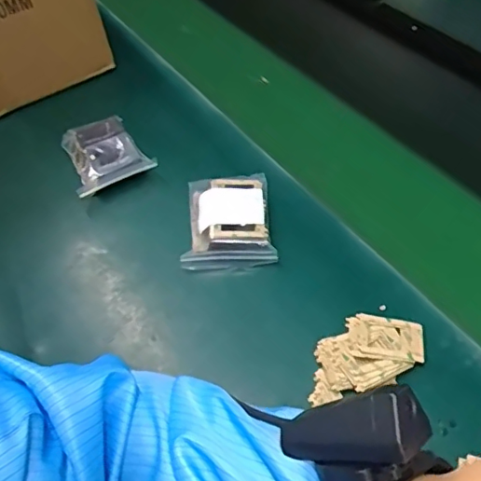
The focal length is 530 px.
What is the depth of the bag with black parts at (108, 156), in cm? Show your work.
Opposite edges: (77, 194), (156, 160)
Real size ≈ 9.8 cm
Size in pixels = √((156 - 77)² + (194 - 160)²) = 86 px
Depth = focal length × real size / size in pixels = 530 × 9.8 / 86 = 60.4 cm
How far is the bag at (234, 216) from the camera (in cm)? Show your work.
Opposite edges: (179, 257), (278, 257)
Real size ≈ 9.9 cm
Size in pixels = 278 - 179 = 99 px
Depth = focal length × real size / size in pixels = 530 × 9.9 / 99 = 53.0 cm
